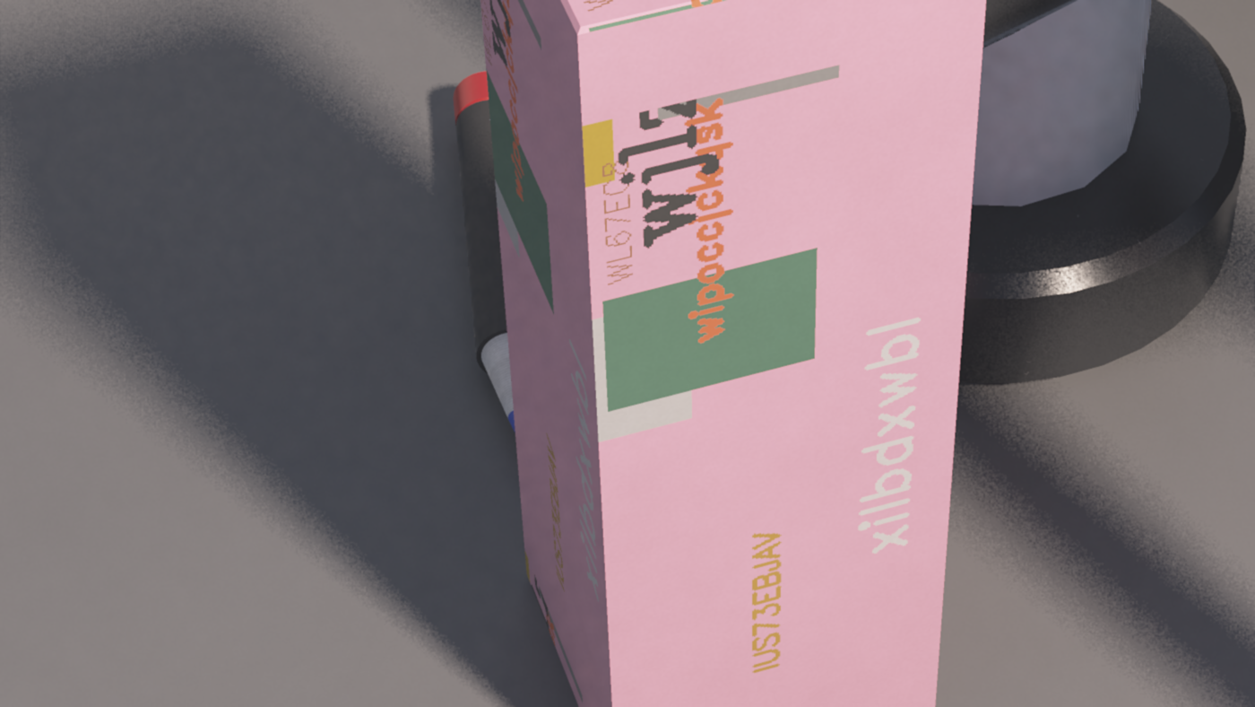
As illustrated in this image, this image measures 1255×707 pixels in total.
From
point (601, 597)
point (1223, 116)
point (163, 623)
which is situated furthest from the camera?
point (1223, 116)

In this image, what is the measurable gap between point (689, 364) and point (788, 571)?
0.218 ft

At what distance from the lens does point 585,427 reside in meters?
0.555

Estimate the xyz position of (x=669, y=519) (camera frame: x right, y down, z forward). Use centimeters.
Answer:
(0.8, 3.0, 56.8)

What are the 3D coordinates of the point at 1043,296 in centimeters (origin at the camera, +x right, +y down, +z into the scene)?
(9.2, -1.3, 68.0)

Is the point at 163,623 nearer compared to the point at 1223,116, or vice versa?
the point at 163,623

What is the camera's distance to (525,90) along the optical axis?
532 millimetres

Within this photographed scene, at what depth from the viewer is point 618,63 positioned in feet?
1.593

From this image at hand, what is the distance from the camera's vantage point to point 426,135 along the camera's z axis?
768mm

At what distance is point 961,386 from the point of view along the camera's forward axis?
2.310 feet

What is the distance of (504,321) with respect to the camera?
69.9cm

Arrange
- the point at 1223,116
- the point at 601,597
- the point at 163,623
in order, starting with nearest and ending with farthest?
the point at 601,597 < the point at 163,623 < the point at 1223,116

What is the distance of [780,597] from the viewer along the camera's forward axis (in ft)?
1.951

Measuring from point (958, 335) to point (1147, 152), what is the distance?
0.165m

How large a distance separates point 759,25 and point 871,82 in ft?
0.086

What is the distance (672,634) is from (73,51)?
0.931 ft

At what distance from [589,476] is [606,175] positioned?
0.081 meters

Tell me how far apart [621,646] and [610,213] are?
4.47 inches

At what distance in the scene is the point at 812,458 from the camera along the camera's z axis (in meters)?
0.569

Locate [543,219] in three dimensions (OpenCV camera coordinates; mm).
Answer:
(-15, -24, 545)

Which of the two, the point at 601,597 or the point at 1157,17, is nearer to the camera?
the point at 601,597

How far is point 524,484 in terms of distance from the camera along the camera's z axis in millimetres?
640
